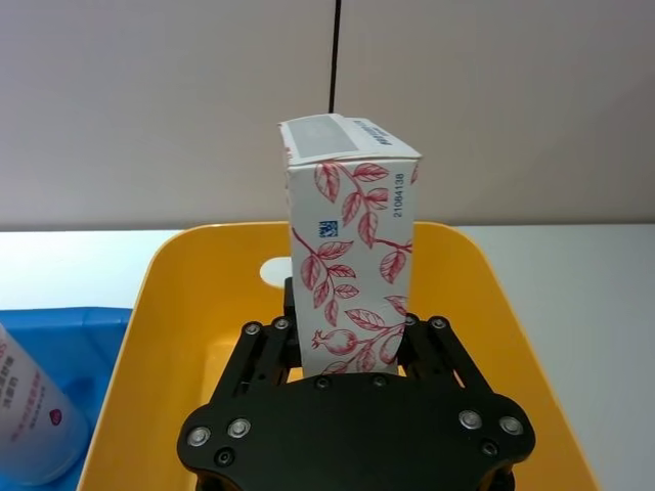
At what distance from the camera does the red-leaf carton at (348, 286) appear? Approximately 12.2 cm
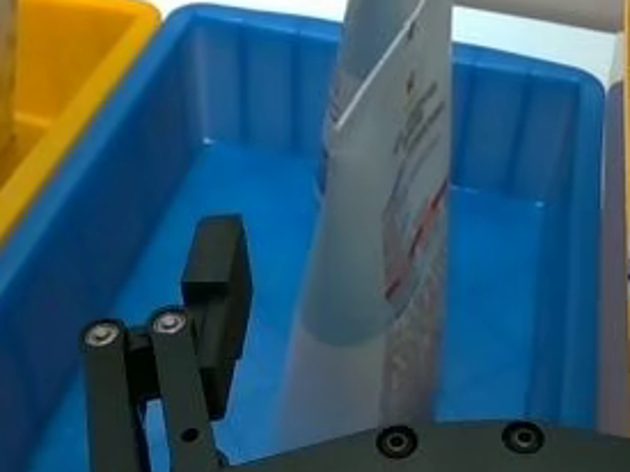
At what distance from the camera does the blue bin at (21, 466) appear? Approximately 29.7 cm
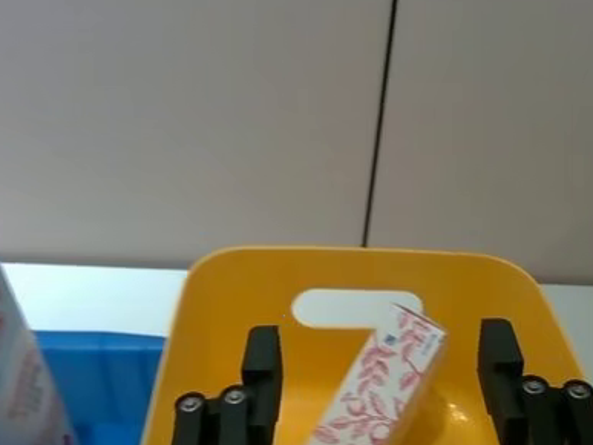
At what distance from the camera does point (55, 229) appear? Approximately 51.3 cm
